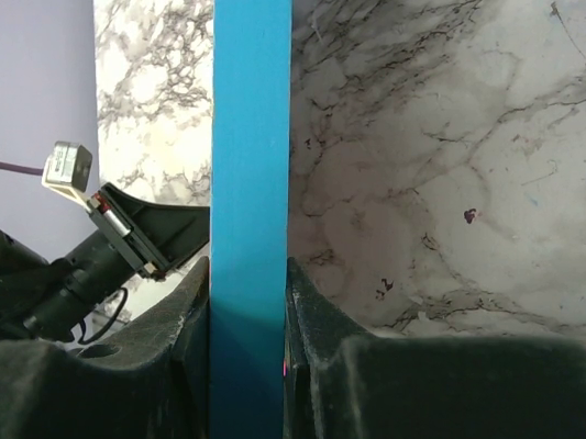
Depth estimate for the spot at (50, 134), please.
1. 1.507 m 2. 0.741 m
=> 2. 0.741 m
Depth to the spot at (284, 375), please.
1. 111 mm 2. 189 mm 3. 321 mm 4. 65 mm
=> 1. 111 mm
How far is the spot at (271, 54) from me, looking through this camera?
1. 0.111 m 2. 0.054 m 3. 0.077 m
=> 1. 0.111 m
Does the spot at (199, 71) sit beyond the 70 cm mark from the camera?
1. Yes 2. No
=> 2. No
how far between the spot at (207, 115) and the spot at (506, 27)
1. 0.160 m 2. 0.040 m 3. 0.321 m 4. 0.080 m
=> 3. 0.321 m
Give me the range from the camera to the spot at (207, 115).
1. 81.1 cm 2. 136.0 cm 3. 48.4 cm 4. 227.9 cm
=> 3. 48.4 cm
